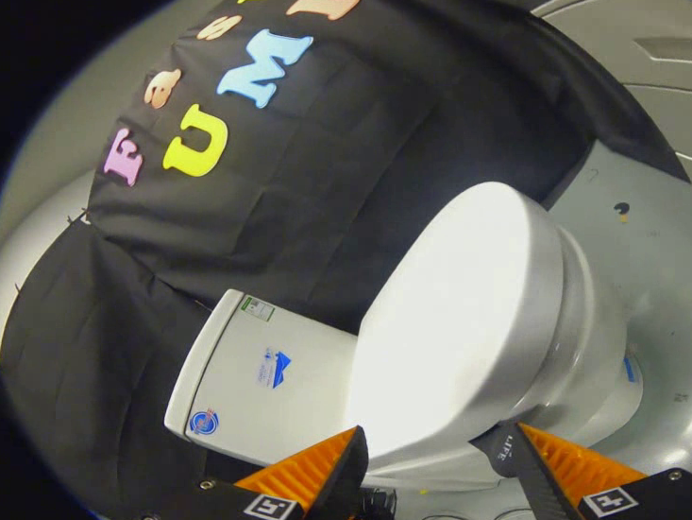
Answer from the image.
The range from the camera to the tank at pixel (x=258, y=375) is 0.47 metres.
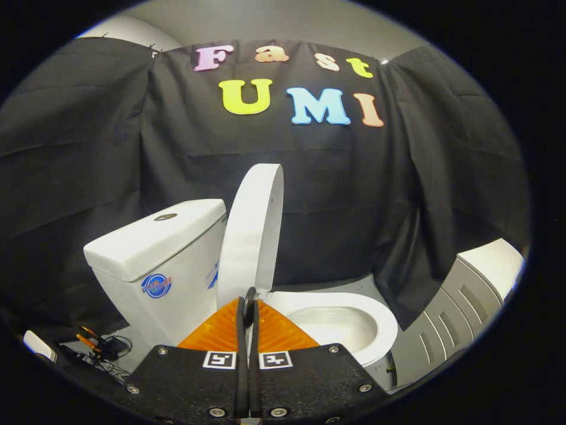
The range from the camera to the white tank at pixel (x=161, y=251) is 0.21 metres.
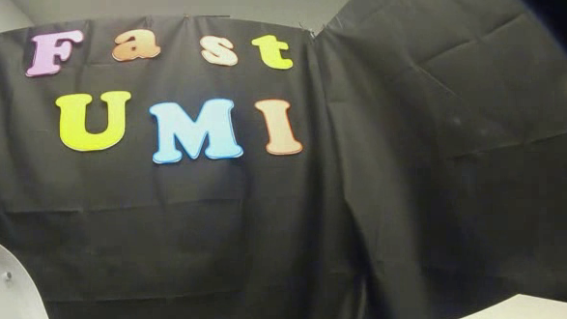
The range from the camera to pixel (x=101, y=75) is 1.24 metres.
